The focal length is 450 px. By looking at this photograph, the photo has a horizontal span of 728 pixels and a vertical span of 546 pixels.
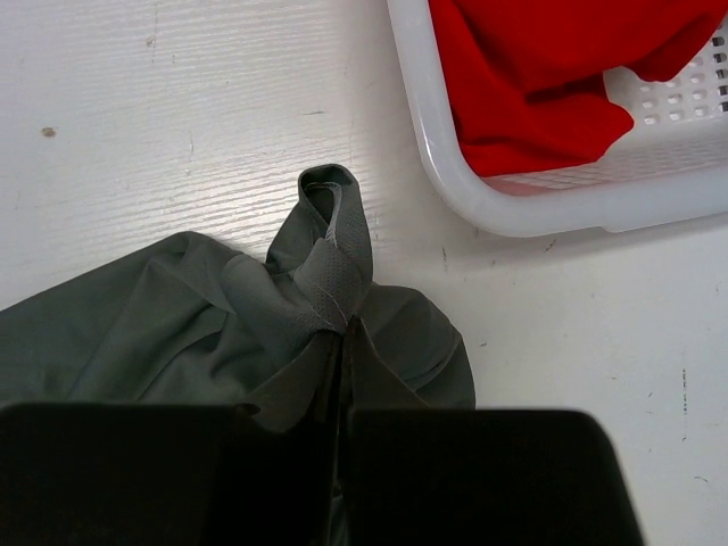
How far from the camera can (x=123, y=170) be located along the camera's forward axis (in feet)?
0.793

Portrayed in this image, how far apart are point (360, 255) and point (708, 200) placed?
5.08 inches

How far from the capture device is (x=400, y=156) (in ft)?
0.831

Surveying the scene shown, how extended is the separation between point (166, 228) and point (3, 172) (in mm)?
90

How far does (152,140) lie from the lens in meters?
0.242

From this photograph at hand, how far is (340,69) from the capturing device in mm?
248

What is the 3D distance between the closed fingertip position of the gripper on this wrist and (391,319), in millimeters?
87

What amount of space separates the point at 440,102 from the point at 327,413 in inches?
4.57

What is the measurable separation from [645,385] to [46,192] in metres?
0.367

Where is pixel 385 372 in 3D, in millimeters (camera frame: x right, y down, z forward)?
(4, 20, 97)

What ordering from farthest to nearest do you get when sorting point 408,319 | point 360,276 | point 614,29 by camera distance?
point 408,319, point 614,29, point 360,276

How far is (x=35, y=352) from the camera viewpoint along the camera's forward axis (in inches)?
9.31

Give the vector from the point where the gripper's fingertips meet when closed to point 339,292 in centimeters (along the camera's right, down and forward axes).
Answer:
(-0.2, -1.2, 0.3)

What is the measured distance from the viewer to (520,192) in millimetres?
172

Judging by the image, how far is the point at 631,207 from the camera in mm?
158

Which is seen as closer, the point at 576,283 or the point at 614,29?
the point at 614,29

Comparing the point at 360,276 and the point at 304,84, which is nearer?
the point at 360,276

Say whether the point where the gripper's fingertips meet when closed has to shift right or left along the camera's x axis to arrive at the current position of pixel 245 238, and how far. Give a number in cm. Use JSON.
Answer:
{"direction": "left", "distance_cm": 6.0}

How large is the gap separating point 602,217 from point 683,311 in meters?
0.167

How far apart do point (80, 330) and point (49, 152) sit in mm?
97

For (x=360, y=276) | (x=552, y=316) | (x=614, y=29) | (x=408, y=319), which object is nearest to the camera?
(x=360, y=276)

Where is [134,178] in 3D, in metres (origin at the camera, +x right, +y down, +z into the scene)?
(-0.126, -0.056, 0.242)

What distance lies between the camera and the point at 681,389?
0.276 meters

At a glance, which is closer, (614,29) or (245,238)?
(614,29)

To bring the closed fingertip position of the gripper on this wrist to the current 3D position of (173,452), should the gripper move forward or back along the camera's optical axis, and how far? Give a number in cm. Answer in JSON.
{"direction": "back", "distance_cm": 11.8}

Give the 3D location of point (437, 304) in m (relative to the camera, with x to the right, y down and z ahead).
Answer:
(0.042, 0.014, 0.259)

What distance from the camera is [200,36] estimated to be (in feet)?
0.793
